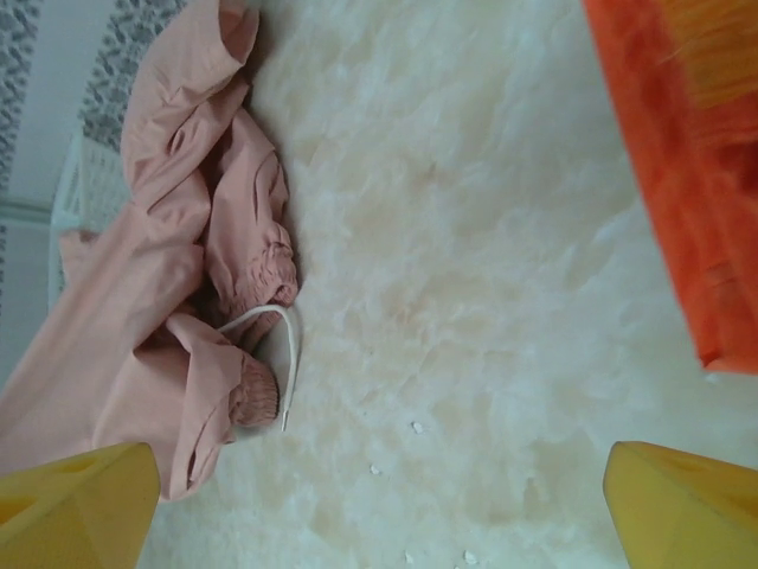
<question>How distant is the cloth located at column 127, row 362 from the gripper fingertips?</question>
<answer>roughly 0.346 m</answer>
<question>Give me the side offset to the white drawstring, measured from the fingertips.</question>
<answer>left by 0.085 m</answer>
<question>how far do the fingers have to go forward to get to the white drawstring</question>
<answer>roughly 0.278 m</answer>
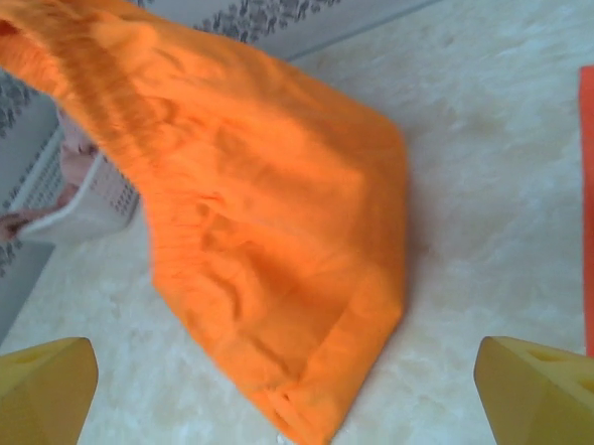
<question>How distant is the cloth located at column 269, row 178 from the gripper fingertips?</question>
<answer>roughly 0.179 m</answer>
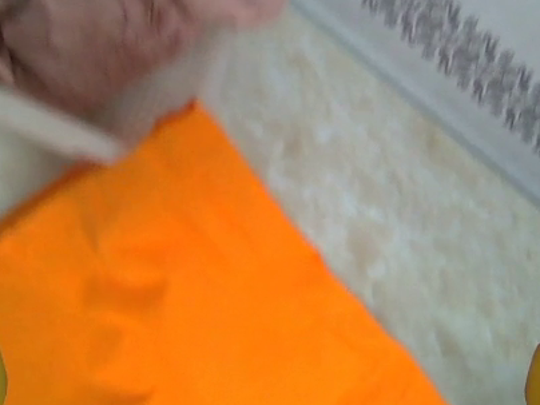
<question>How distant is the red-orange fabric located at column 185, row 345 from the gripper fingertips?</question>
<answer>roughly 0.254 m</answer>
